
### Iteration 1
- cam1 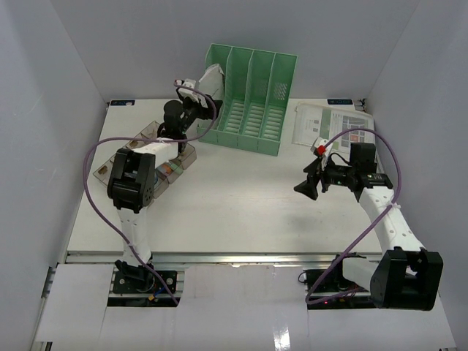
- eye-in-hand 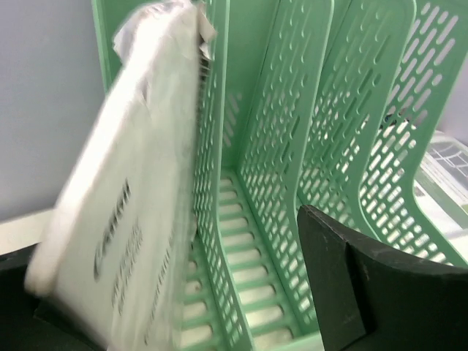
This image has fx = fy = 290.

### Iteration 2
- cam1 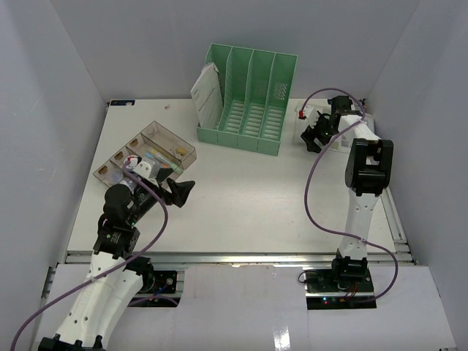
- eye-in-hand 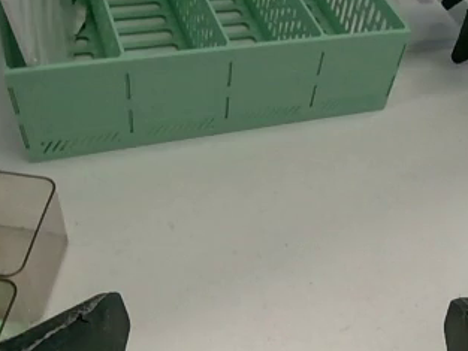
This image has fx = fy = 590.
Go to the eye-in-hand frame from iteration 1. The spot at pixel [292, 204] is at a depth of 286 mm.
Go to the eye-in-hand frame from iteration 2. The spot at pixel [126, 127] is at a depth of 493 mm.
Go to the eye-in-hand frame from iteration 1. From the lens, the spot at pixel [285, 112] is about 285 mm away.
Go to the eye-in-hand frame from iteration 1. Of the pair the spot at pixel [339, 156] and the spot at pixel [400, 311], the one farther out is the spot at pixel [339, 156].
